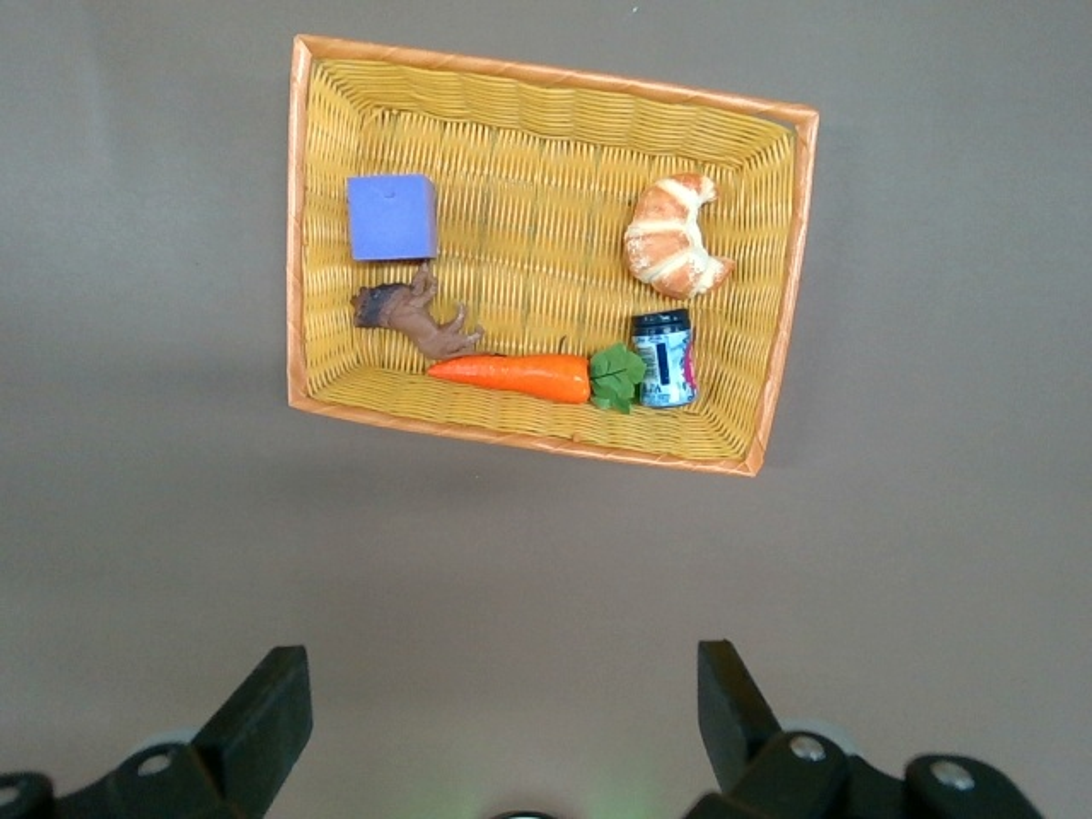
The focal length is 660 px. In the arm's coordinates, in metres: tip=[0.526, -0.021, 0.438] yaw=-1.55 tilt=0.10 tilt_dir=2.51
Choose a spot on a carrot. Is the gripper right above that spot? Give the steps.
Carrot: at (555, 376)
Spot straight below the gripper: (560, 392)
Gap right in the image ≈ -0.004 m
Gap up in the image ≈ 0.014 m
Image right, in the arm's axes = (cos(yaw), sin(yaw)) = (cos(-1.55), sin(-1.55)) = (0.021, -1.000)
Image up, in the arm's axes = (-sin(yaw), cos(yaw)) = (1.000, 0.021)
Move = gap right × image right + gap up × image up = -0.004 × (0.021, -1.000) + 0.014 × (1.000, 0.021) = (0.014, 0.004) m
Goal = tip + move = (0.526, -0.021) + (0.014, 0.004) = (0.540, -0.017) m
Distance to move = √(0.014² + 0.004²) = 0.015 m
Lined up (within 0.02 m)? 0.015 < 0.02, so yes
